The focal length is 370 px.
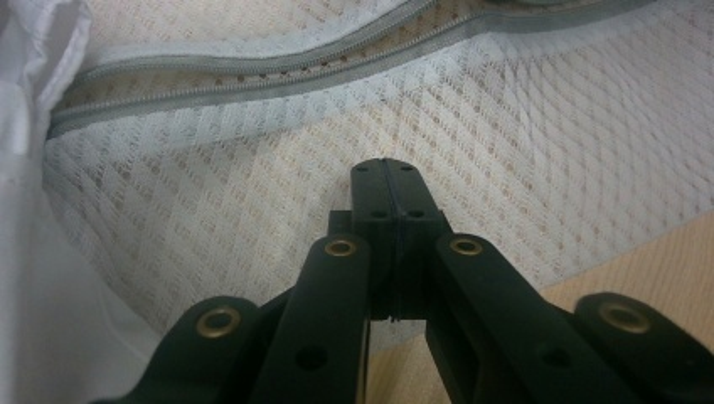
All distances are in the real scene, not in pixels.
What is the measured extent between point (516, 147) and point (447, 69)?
0.035 meters

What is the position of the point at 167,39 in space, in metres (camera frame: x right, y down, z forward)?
(-0.063, -0.054, 0.120)

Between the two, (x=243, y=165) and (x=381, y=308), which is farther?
(x=243, y=165)

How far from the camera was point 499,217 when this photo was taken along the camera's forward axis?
11.5 centimetres

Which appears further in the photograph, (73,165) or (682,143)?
(682,143)

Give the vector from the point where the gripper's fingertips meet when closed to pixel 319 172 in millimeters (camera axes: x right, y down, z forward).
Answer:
(-16, -5, 6)

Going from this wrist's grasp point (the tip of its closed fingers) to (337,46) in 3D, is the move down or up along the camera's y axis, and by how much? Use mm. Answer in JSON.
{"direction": "up", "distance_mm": 47}

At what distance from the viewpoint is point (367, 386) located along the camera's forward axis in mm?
99

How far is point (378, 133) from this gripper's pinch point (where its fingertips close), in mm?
21

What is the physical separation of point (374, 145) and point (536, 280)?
0.213ft

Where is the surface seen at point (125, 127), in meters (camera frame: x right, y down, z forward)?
(-0.069, -0.022, 0.108)

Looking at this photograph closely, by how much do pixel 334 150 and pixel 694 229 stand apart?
123 mm

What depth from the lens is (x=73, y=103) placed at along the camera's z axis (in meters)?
0.103

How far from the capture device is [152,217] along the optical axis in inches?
4.13

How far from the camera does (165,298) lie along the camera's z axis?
0.328 ft

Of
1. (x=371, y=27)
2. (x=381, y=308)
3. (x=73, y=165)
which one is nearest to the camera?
(x=381, y=308)

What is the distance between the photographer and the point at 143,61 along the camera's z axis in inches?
4.52

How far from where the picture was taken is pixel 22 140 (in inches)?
3.70

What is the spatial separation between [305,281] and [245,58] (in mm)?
91

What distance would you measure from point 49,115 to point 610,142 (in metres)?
0.175

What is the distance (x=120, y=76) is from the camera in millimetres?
107

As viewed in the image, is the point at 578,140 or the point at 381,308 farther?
the point at 578,140

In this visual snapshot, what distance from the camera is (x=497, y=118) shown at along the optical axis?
4.87 inches

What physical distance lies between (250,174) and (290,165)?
12mm

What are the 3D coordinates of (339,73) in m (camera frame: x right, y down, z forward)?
(-0.006, -0.043, 0.121)

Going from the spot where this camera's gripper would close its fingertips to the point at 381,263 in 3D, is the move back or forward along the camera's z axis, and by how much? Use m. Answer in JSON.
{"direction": "back", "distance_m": 0.034}

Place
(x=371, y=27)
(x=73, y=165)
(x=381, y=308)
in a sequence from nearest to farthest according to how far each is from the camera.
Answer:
(x=381, y=308) → (x=73, y=165) → (x=371, y=27)
